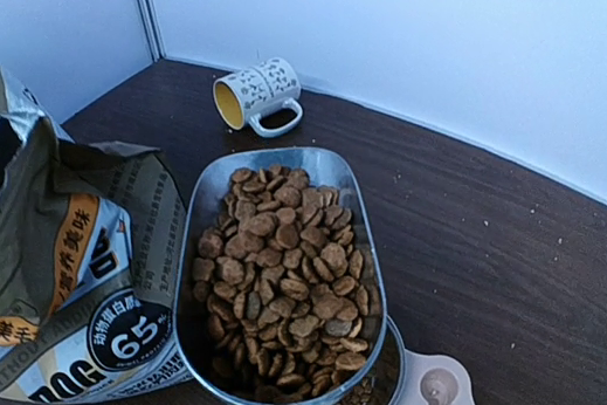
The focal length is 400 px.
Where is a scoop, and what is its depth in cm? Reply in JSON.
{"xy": [328, 169], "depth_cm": 14.6}
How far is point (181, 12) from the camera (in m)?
0.761
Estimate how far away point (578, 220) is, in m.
0.456
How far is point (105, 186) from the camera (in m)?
0.258
